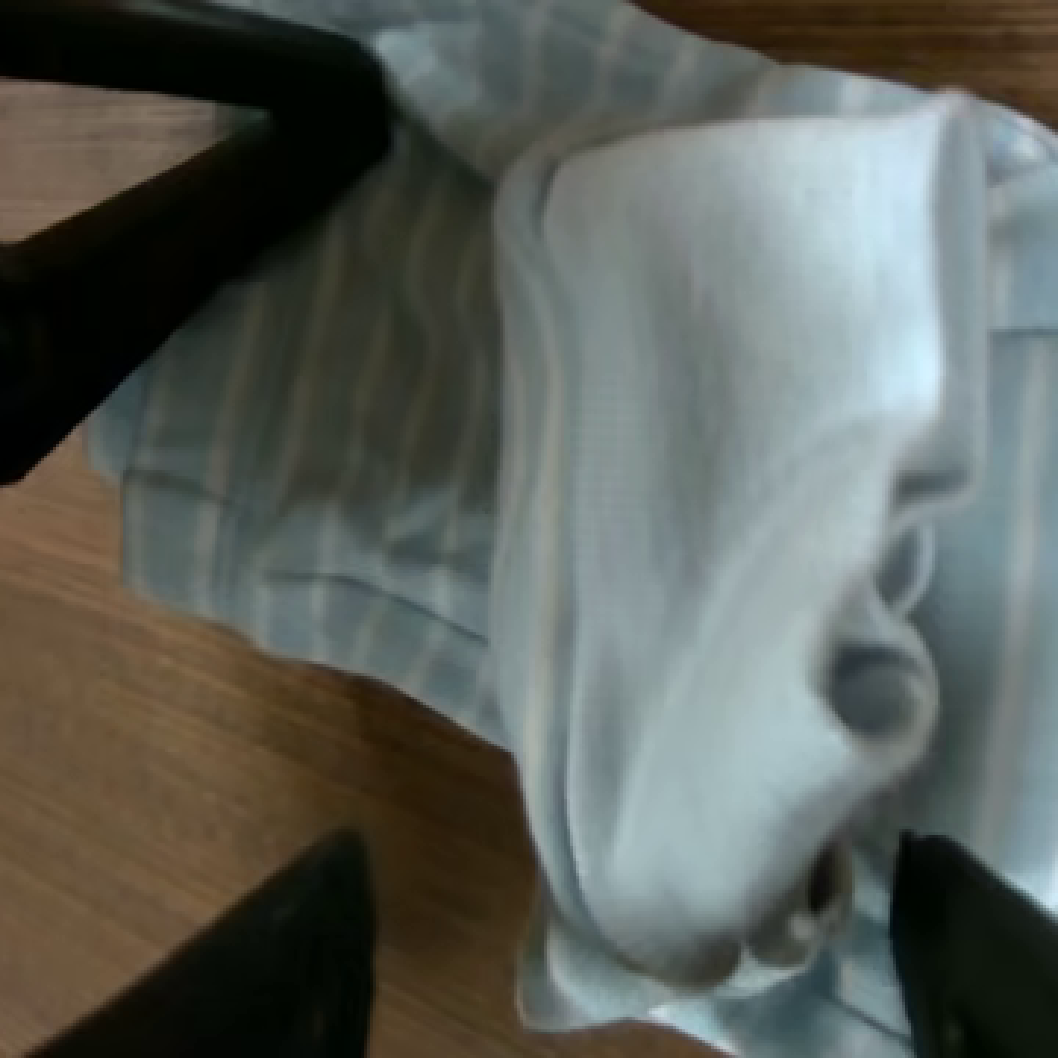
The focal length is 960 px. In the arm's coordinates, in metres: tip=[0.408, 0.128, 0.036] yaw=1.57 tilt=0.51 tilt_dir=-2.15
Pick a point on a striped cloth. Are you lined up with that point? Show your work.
Striped cloth: pixel (307, 442)
Where the gripper would land: (653, 876)
Offset right in the picture ≈ -0.081 m
Offset up in the picture ≈ 0.038 m
Picture right, in the arm's axes = (cos(yaw), sin(yaw)) = (cos(1.57), sin(1.57)) = (0.001, 1.000)
Picture up, in the arm's axes = (-sin(yaw), cos(yaw)) = (-1.000, 0.001)
Move = offset right × picture right + offset up × picture up = -0.081 × (0.001, 1.000) + 0.038 × (-1.000, 0.001) = (-0.038, -0.081) m
Target = tip + move = (0.408, 0.128) + (-0.038, -0.081) = (0.370, 0.047) m
Length of the move = √((-0.038)² + (-0.081)²) = 0.089 m
Lined up (within 0.02 m)? 0.089 ≥ 0.02, so no
